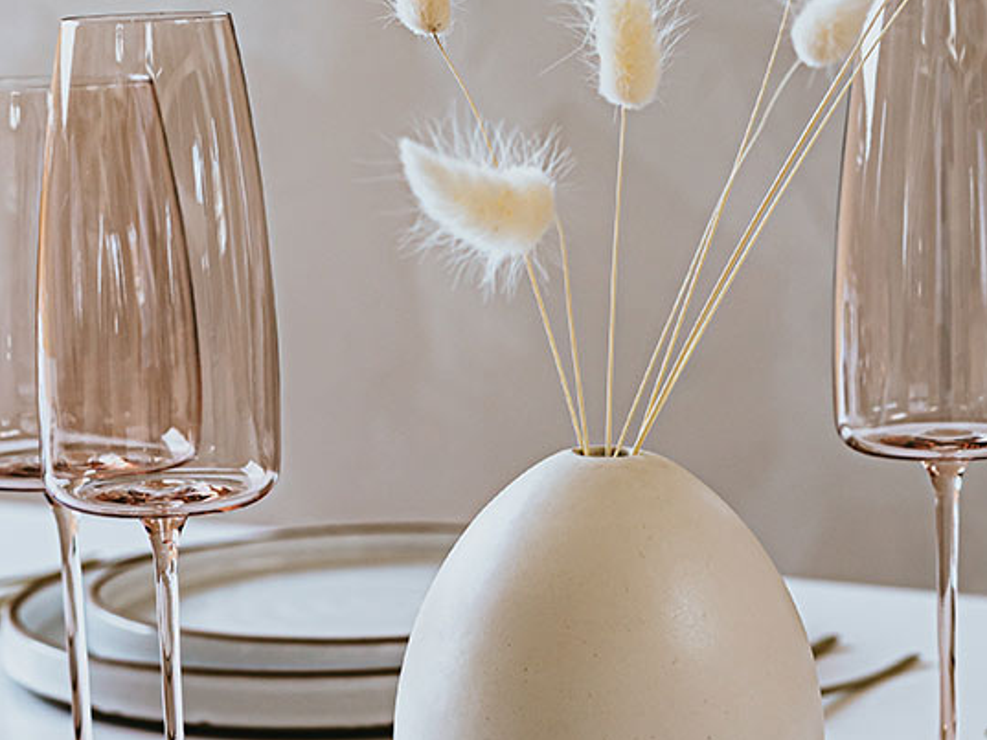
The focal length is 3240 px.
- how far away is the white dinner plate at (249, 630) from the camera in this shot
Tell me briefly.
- I'd estimate 107.7 centimeters.
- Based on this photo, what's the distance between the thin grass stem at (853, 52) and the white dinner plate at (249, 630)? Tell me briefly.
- Estimated: 31.5 centimeters.
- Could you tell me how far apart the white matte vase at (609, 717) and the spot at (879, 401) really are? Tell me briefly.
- About 16.7 centimeters, straight-line.
